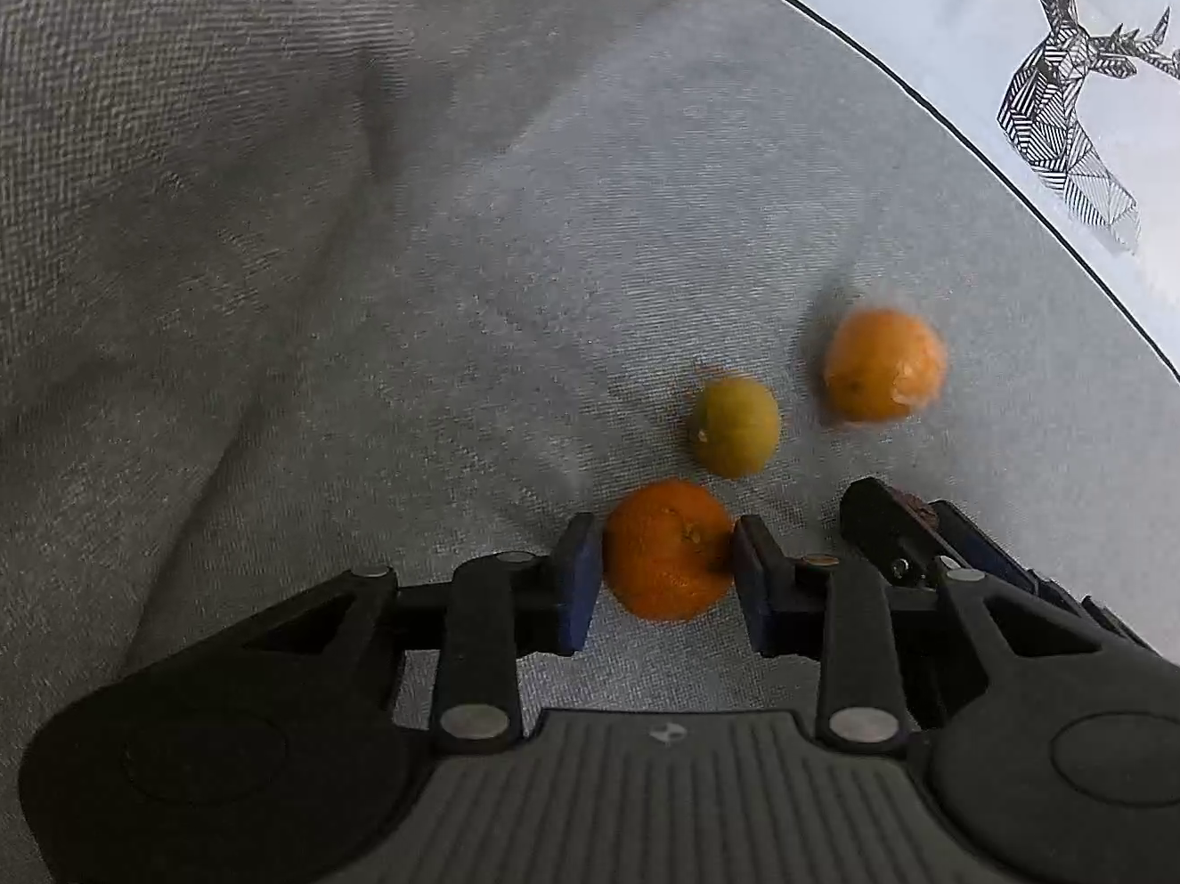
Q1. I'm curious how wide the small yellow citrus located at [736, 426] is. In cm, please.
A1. 2.7

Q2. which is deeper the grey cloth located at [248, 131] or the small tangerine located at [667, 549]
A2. small tangerine

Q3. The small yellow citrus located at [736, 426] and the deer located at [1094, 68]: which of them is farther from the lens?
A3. deer

